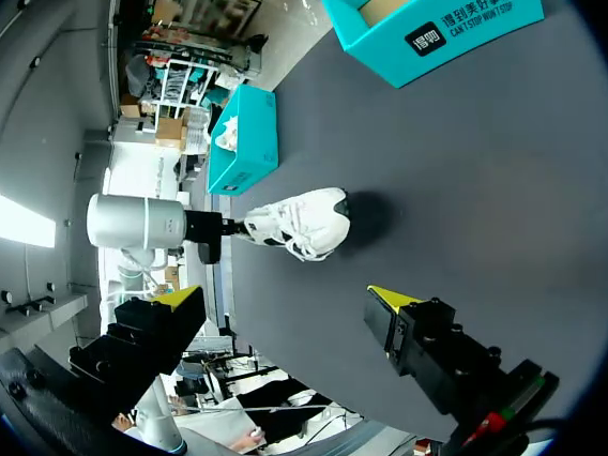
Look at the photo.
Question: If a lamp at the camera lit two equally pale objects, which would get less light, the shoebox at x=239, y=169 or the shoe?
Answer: the shoebox

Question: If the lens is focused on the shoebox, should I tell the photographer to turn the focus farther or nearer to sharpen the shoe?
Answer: nearer

